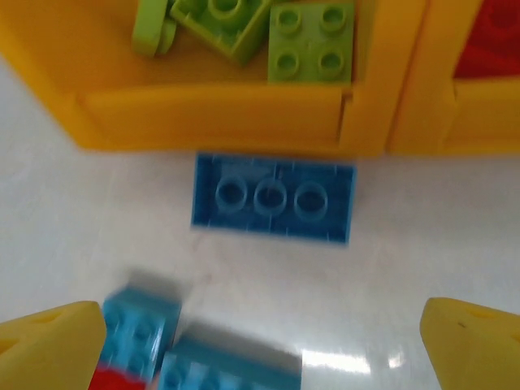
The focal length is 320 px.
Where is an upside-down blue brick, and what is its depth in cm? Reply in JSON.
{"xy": [274, 198], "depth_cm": 12.9}
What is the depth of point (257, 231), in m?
0.128
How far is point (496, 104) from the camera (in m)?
0.091
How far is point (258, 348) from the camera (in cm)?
15.7
